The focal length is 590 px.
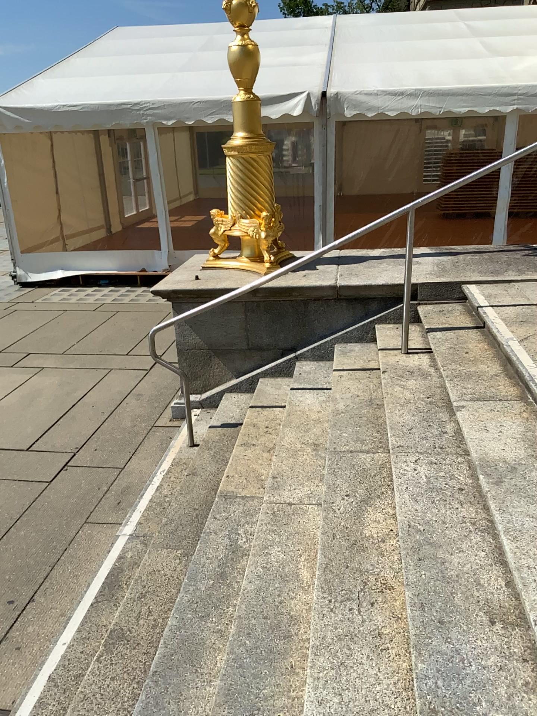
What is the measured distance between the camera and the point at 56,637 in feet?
8.95

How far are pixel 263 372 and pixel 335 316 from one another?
28.4 inches

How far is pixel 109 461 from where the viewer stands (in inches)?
174

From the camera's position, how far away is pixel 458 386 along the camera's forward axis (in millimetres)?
2986

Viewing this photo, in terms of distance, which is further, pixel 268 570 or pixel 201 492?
pixel 201 492

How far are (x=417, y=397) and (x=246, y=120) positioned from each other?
2.71 m

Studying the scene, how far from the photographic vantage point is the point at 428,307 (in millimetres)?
4215

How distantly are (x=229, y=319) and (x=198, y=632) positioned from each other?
2.78m

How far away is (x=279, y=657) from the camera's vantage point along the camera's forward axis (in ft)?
6.55

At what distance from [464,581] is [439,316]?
7.89ft

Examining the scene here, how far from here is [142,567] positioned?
292 cm

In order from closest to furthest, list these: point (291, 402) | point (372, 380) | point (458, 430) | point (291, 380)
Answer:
1. point (458, 430)
2. point (372, 380)
3. point (291, 402)
4. point (291, 380)

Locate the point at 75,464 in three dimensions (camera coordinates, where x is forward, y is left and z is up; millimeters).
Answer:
(4418, 1425, -848)

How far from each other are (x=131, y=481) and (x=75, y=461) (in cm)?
61

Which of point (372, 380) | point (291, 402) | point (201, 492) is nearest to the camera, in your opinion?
point (201, 492)

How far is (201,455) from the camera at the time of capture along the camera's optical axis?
383cm

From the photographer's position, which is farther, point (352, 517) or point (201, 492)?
point (201, 492)

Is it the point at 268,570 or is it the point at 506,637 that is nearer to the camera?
the point at 506,637

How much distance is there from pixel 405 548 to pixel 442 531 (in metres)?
0.16

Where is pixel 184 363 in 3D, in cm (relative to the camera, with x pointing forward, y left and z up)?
(488, 68, -11)

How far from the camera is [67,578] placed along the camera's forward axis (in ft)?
10.4

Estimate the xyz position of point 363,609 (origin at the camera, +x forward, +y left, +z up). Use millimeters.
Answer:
(1979, -320, -864)

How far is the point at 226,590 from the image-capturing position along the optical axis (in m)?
2.48
